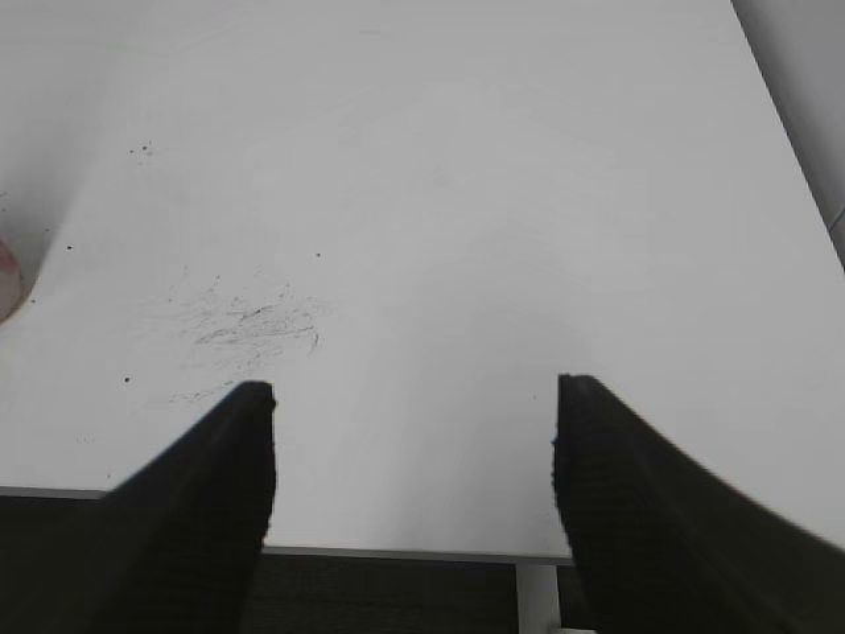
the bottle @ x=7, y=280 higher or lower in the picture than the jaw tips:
higher
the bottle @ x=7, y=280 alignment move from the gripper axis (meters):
left 0.247 / down 0.085
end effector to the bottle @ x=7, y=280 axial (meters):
0.274
